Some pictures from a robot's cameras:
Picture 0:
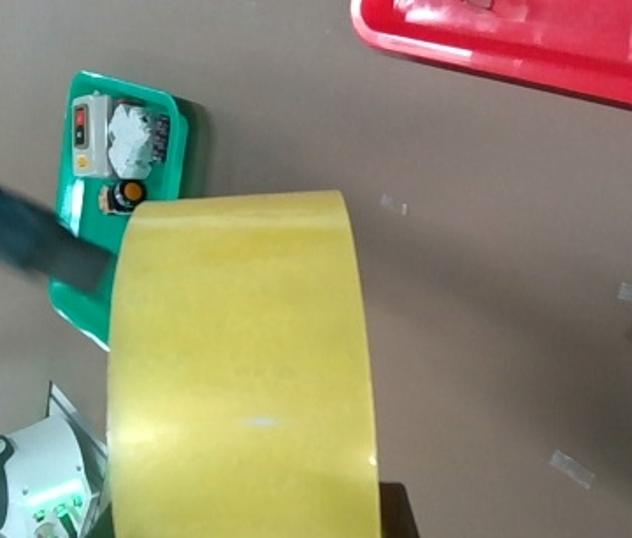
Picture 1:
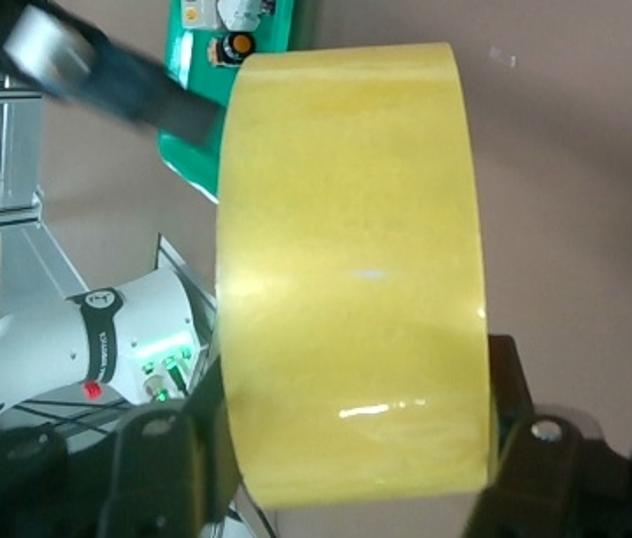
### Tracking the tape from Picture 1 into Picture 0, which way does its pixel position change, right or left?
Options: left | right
left

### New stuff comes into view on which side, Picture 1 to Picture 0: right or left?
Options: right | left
right

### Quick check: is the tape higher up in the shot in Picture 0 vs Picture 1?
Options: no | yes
no

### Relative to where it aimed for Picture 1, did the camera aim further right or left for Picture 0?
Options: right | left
right

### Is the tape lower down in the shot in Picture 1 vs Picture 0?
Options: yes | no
no

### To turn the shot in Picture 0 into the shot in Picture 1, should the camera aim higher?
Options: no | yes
no

